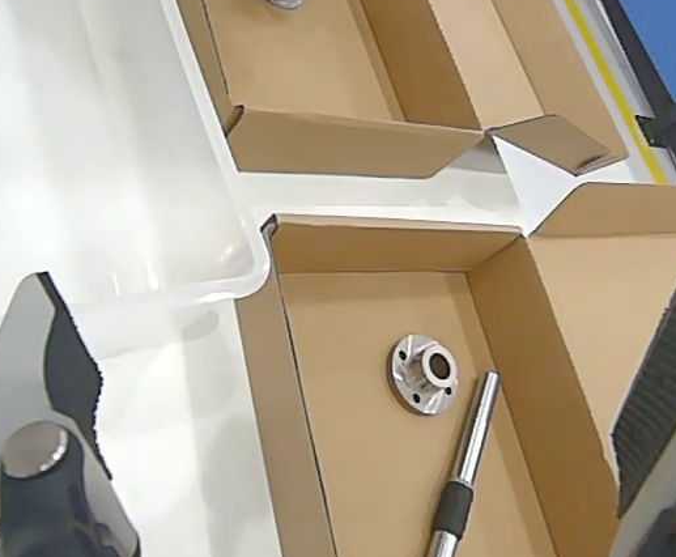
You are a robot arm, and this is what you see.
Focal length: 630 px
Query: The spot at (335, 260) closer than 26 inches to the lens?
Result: yes
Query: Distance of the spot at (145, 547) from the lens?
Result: Looks like 12.4 inches.
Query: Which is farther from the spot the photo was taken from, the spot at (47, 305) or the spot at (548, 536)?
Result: The spot at (548, 536) is further away.
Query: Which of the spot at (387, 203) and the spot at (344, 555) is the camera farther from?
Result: I think the spot at (387, 203).
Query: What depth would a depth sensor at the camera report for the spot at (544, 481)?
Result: Approximately 16.7 inches.
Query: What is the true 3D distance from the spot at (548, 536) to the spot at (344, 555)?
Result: About 5.9 inches, straight-line.
